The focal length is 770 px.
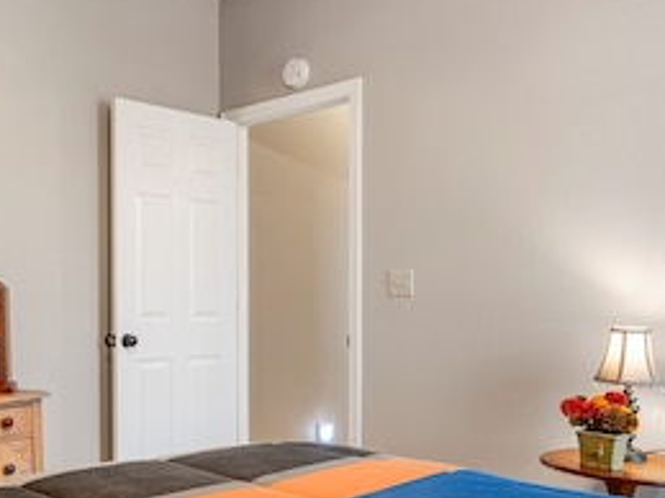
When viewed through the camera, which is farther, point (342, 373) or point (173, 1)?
point (342, 373)

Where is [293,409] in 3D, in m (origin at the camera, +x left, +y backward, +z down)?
(0.28, -5.19, 1.10)

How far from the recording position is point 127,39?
3798 millimetres

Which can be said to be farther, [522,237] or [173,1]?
[173,1]

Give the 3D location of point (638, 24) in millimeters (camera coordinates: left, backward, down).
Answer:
(-1044, -2983, -779)

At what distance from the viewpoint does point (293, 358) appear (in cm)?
520

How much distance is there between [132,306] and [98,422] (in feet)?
1.90

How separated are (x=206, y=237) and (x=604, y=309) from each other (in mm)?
1888

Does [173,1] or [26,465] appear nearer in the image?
[26,465]

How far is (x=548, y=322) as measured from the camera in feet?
10.1

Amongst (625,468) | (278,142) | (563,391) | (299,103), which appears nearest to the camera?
(625,468)

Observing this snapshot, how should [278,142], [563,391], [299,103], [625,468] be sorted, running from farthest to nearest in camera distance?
[278,142], [299,103], [563,391], [625,468]

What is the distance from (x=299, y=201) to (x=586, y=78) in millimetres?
2458

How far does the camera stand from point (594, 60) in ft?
10.1

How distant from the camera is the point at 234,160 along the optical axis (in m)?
4.10

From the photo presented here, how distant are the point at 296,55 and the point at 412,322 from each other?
4.84 feet

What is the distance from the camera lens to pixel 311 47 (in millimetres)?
3872

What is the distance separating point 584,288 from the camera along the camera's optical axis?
3027 millimetres

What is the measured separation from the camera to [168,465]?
1.71 metres

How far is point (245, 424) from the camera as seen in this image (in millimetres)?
4004

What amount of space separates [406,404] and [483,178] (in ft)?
3.33

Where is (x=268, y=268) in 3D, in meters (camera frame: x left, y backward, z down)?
(0.46, -5.19, 0.14)

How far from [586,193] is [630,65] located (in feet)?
1.53
